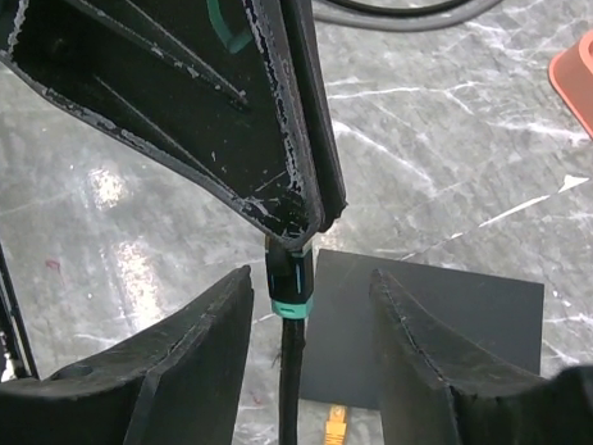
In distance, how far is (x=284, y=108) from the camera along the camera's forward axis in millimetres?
114

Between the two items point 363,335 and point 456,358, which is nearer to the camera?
point 456,358

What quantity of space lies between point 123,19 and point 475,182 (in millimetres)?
324

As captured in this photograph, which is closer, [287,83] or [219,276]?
[287,83]

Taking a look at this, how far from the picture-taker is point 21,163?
388 mm

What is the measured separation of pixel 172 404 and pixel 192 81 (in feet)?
0.241

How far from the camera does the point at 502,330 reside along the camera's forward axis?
332mm

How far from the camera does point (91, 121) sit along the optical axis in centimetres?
12.2

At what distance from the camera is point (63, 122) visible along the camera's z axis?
1.299ft

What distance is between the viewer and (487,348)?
330 mm

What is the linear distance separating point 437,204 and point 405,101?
8.8 cm

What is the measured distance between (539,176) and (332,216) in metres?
0.313

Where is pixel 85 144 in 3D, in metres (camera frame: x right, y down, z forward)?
(-0.160, -0.059, 0.391)

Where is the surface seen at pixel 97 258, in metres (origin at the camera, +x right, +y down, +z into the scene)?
(-0.143, 0.026, 0.371)

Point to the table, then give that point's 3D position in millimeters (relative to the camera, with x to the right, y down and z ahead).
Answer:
(445, 145), at (117, -61, 391)

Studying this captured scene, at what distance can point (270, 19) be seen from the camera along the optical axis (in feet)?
0.345

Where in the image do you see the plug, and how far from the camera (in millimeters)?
(290, 286), 142 millimeters

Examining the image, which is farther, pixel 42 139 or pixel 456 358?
pixel 42 139

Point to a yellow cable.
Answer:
(329, 440)

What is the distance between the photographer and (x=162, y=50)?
4.47 inches
